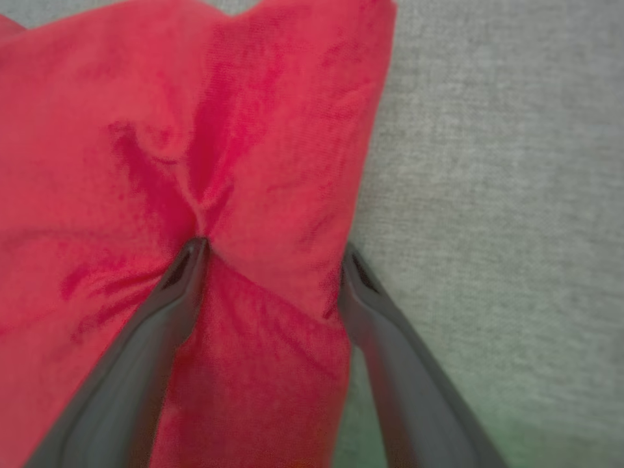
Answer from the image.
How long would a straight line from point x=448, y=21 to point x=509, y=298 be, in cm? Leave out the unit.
8.4
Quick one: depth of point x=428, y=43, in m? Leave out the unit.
0.100
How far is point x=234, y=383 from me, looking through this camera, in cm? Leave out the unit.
8.9
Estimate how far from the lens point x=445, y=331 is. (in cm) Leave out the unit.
8.7
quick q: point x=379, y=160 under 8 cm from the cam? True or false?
false
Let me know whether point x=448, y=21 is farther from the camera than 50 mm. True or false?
true
